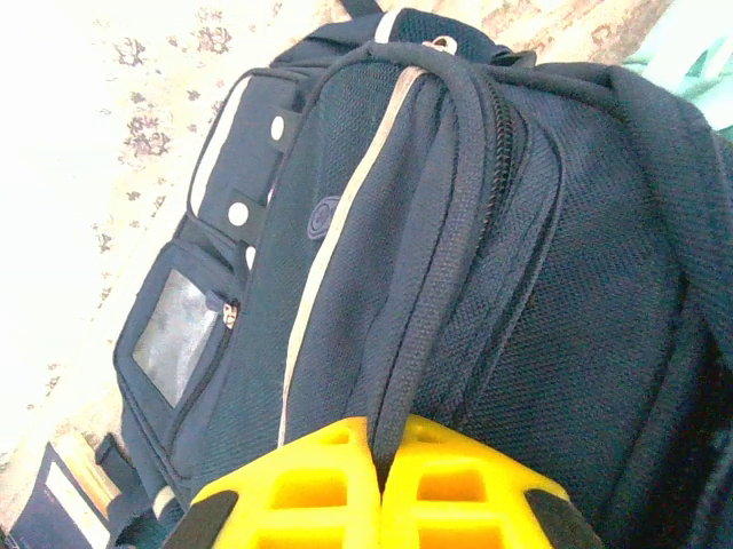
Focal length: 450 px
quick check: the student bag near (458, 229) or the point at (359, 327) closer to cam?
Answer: student bag near (458, 229)
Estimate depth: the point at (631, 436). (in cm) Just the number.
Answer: 8.9
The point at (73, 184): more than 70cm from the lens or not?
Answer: no
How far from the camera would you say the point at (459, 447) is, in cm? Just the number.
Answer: 7.5
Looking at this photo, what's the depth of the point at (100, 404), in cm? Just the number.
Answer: 43.6
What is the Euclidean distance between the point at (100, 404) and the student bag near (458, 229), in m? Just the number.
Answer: 0.474
